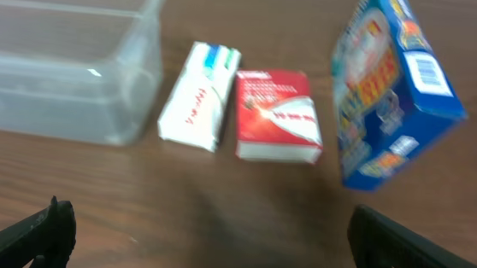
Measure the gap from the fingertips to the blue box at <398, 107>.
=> 153 mm
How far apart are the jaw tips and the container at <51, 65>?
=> 161 mm
